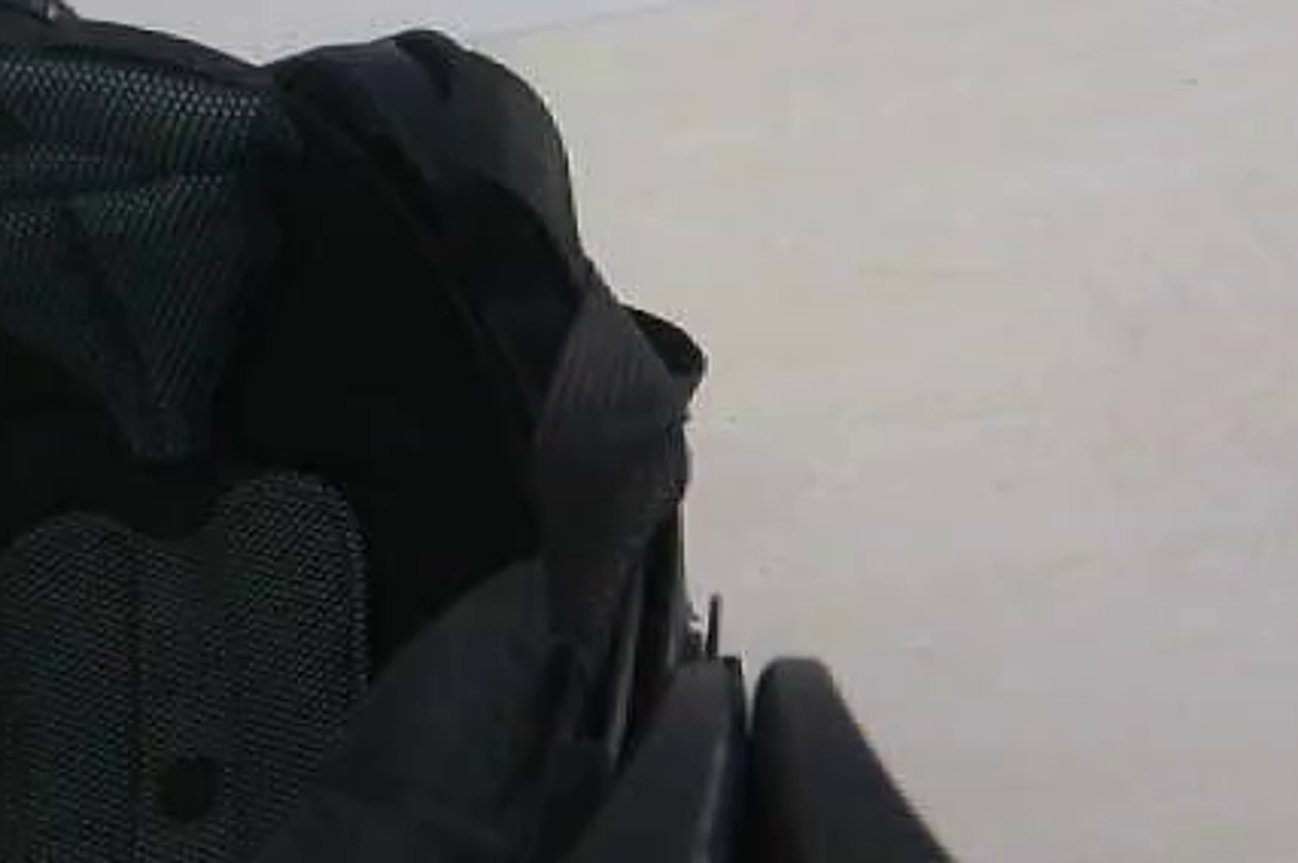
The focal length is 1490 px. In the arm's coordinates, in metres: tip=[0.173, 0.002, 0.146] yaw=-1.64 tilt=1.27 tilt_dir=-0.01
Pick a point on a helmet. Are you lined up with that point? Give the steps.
Helmet: at (156, 618)
Going straight down, the gripper lands: below the picture
Offset right in the picture ≈ -0.140 m
Offset up in the picture ≈ 0.137 m
Picture right, in the arm's axes = (cos(yaw), sin(yaw)) = (cos(-1.64), sin(-1.64)) = (-0.069, -0.998)
Picture up, in the arm's axes = (-sin(yaw), cos(yaw)) = (0.998, -0.069)
Move = offset right × picture right + offset up × picture up = -0.140 × (-0.069, -0.998) + 0.137 × (0.998, -0.069) = (0.146, 0.130) m
New position = tip + move = (0.173, 0.002) + (0.146, 0.130) = (0.319, 0.132) m
Length of the move = √(0.146² + 0.130²) = 0.195 m
Lined up (within 0.02 m)? 0.195 ≥ 0.02, so no
